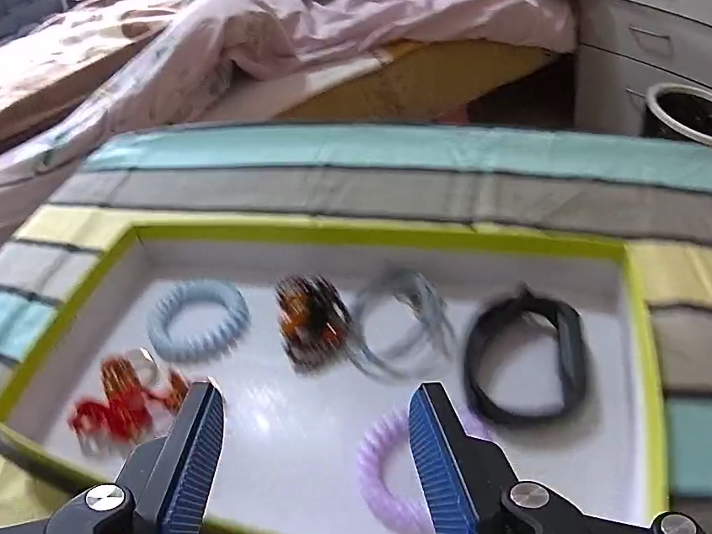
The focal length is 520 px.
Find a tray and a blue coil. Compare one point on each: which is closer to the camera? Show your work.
Tray: pixel (285, 488), depth ≈ 19.3 cm
Blue coil: pixel (182, 350), depth ≈ 25.1 cm
Depths: 19.3 < 25.1
Answer: tray
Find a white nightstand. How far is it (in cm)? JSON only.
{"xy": [674, 8], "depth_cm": 76.6}
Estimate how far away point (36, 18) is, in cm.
206.1
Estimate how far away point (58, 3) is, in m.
2.074
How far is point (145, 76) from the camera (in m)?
0.654
